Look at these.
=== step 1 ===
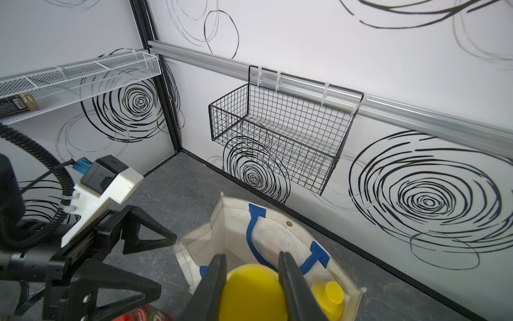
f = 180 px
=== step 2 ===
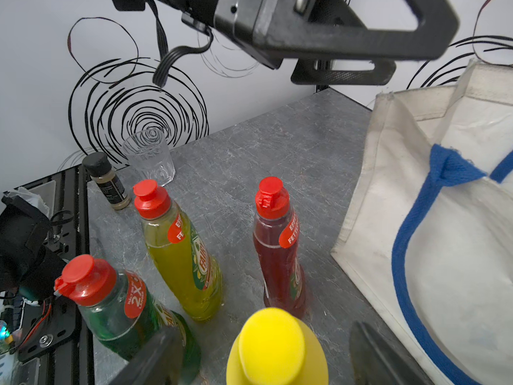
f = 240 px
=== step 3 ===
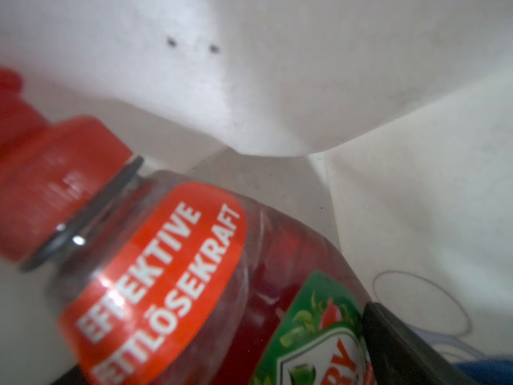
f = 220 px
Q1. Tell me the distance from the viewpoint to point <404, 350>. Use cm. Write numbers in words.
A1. Seven centimetres

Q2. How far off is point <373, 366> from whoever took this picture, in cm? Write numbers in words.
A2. Nine centimetres

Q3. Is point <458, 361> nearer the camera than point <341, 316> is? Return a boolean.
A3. False

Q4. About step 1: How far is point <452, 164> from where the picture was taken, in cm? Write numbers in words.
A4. Thirty-five centimetres

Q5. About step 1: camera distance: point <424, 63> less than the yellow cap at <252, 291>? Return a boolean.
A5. False

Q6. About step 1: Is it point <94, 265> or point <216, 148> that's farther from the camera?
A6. Point <216, 148>

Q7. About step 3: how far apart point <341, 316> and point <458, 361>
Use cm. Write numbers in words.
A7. Eight centimetres

